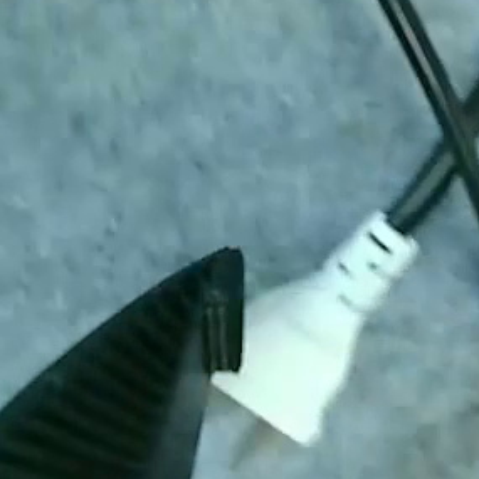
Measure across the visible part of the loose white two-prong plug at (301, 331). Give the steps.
Physical span ≈ 3.5 cm
Edge pixels: (256, 415), (361, 222)
Span in the image = √((361 - 256)² + (415 - 222)²) = 220 px
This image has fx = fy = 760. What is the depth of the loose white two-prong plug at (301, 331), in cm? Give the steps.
Distance = focal length × physical span / span in the image = 760 × 3.5 / 220 = 12.1 cm
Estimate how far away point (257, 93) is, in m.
0.12
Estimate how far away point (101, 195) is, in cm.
12.3
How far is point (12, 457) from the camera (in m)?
0.08
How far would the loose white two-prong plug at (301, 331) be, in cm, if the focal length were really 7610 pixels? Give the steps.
Distance = focal length × physical span / span in the image = 7610 × 3.5 / 220 = 121.1 cm
